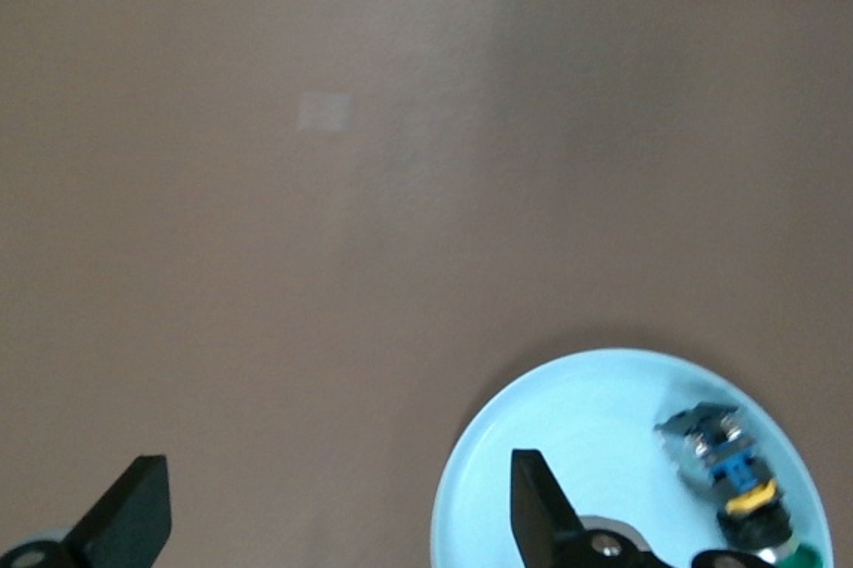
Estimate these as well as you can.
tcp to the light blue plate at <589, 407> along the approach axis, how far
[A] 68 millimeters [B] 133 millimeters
[B] 133 millimeters
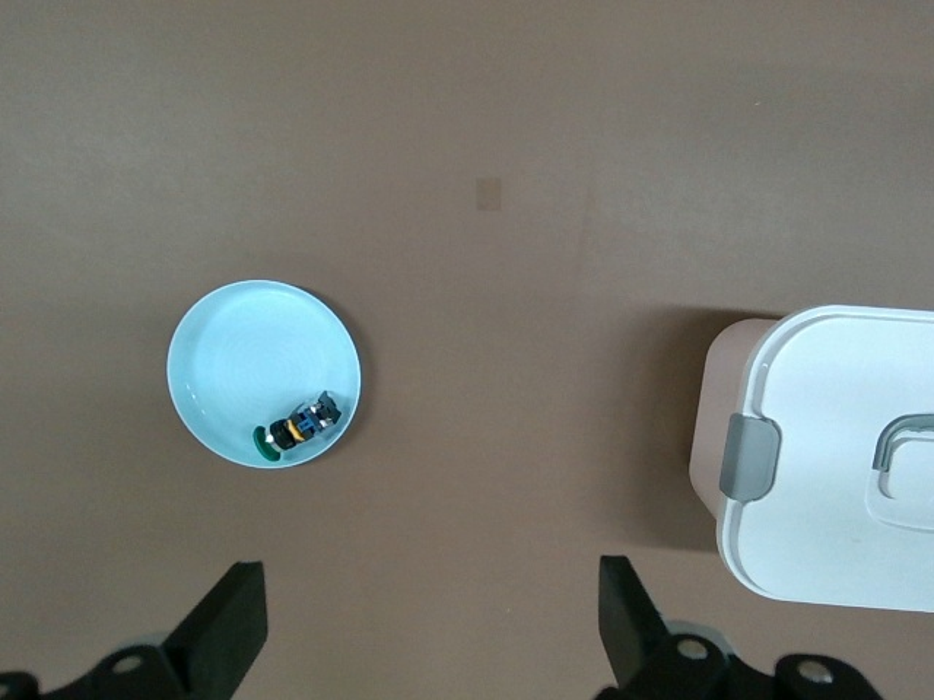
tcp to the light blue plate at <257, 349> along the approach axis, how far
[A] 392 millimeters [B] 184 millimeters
[A] 392 millimeters
